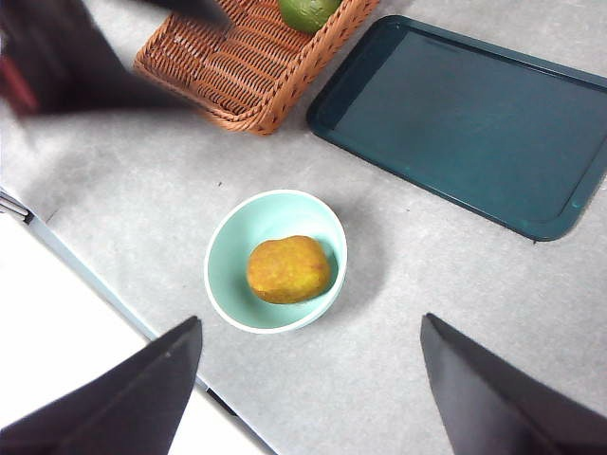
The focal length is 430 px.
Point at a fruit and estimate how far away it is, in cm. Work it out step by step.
Location: (288, 269)
Edges: (246, 278), (329, 263)
Apparent size = √((329 − 246)² + (278 − 263)²) = 84 px
Physical size ≈ 7.0 cm
Distance from the camera = focal length × physical size / apparent size = 430 × 7.0 / 84 = 35.8 cm
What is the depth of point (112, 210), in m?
0.48
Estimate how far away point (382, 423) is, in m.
0.32
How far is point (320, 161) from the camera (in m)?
0.43
